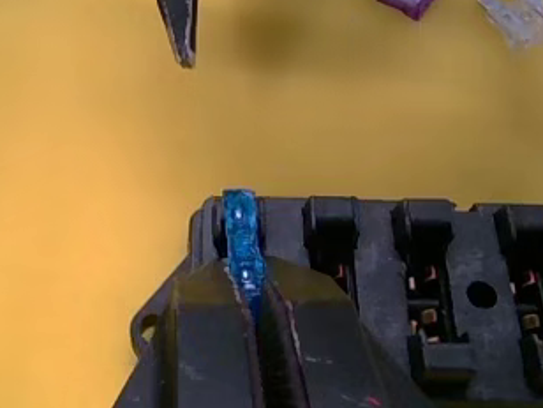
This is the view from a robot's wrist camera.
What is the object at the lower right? It is a black fuse holder block with open slots.
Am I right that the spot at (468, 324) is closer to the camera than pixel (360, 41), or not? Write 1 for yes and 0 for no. 1
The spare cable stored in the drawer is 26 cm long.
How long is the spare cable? The spare cable is 26 cm long.
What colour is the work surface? The work surface is yellow.
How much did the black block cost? I can't tell its price from the photo.
